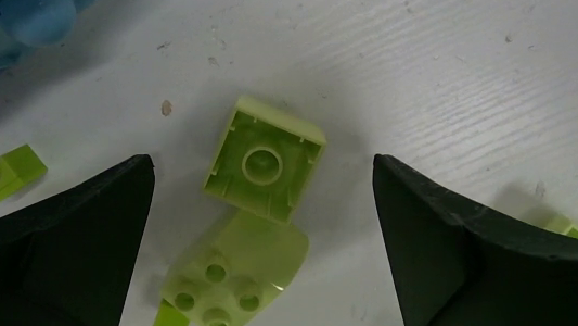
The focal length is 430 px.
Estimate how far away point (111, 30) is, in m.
0.15
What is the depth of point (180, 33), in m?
0.15
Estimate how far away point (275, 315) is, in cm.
17.4
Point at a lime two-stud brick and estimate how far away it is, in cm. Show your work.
Pixel: (269, 152)
Edge pixels: (221, 142), (308, 179)
Size in the image = √((308 - 221)² + (179 - 142)²) = 95 px
Actual size ≈ 3.0 cm
Distance = focal length · actual size / size in the image = 430 · 3.0 / 95 = 13.6 cm
